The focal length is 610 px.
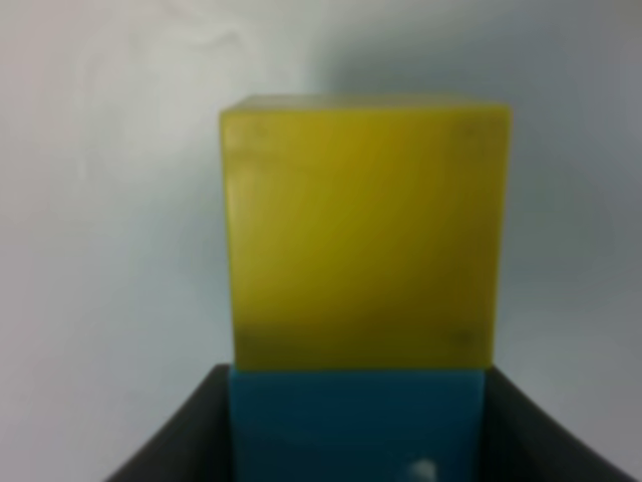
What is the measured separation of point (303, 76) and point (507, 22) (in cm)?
5.8

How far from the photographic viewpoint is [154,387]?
0.110 meters

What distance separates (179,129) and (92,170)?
2.9 cm

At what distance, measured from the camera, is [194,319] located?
0.647 feet

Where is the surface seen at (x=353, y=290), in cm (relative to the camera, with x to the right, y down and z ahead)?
(0.5, 0.8, 10.0)

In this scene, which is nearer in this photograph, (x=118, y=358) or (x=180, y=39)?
(x=180, y=39)

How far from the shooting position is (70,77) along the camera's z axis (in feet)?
0.569

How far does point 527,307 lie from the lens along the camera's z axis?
19.3cm

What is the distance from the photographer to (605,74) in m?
0.174

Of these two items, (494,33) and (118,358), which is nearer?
(494,33)

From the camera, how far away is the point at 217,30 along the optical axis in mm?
171

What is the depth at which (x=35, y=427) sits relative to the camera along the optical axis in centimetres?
20.8

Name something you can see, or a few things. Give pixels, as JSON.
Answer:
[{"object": "yellow block", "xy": [366, 231]}, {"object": "sky blue block", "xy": [356, 423]}]

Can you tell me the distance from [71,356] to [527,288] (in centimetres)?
14.7

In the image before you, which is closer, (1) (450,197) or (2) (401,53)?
(1) (450,197)

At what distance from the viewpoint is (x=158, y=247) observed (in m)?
0.190

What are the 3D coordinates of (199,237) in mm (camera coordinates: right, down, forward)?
(-38, -1, 189)
